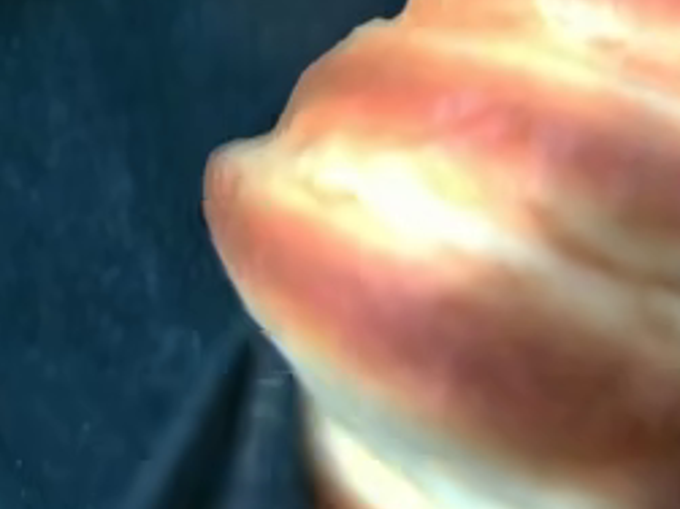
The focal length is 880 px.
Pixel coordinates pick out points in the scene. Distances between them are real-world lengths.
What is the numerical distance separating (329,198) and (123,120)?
0.063 meters

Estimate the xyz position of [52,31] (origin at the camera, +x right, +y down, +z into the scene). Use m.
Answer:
(-0.043, -0.034, 0.142)

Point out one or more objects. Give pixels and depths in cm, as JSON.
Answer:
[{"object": "croissant", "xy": [526, 315], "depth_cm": 8.4}]

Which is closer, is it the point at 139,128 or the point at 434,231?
the point at 434,231

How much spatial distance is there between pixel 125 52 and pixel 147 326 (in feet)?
0.143

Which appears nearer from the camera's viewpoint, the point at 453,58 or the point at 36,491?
the point at 453,58

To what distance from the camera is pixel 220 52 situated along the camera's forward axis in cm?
14.5

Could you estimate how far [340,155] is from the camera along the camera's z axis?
9.4 centimetres

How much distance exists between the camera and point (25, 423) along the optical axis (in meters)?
0.149

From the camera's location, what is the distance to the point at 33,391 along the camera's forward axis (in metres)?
0.148

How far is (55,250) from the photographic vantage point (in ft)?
0.479

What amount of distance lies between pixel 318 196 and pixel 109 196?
0.206 ft

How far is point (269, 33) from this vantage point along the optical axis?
0.146m

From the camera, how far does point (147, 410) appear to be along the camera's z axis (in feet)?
0.494

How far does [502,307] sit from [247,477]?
1.18 inches

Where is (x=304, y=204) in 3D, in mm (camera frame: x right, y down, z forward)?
(-3, -5, 94)

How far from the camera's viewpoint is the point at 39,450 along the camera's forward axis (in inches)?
5.89
